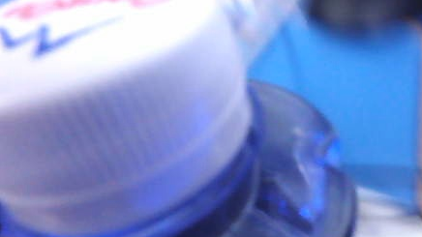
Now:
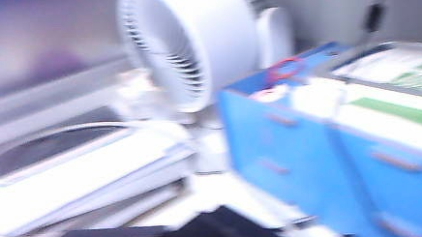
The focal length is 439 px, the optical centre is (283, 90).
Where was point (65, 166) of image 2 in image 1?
out of view
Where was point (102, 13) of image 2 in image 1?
out of view
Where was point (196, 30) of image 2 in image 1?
out of view
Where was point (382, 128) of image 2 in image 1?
out of view
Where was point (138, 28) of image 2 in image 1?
out of view
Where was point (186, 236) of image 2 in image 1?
out of view
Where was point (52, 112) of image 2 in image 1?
out of view
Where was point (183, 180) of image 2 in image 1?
out of view
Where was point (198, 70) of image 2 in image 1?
out of view
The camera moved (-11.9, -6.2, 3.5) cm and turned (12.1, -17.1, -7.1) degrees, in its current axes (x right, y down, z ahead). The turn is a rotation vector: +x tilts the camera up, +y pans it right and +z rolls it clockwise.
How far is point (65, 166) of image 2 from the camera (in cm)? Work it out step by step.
In image 1: out of view, so can't triangulate
Estimated depth ≈ 53.2 cm
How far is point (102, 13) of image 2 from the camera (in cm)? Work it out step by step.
In image 1: out of view, so can't triangulate
Estimated depth ≈ 66.9 cm
